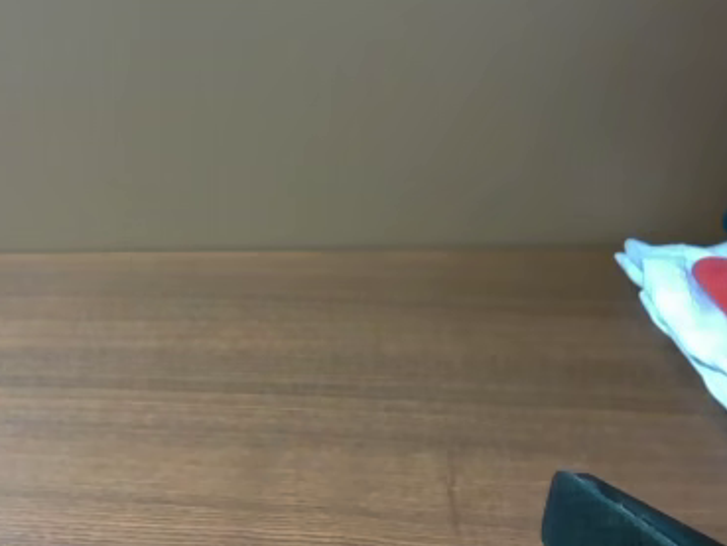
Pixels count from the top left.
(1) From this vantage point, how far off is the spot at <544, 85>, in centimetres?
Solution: roughly 56.7 cm
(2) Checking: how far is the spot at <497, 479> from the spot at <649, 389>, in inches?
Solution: roughly 5.6 in
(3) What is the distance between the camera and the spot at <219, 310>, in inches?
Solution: roughly 20.2 in
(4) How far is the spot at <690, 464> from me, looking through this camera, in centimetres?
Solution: roughly 38.6 cm
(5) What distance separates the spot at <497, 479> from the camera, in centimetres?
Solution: roughly 36.6 cm
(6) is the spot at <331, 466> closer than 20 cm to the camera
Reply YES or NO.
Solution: NO
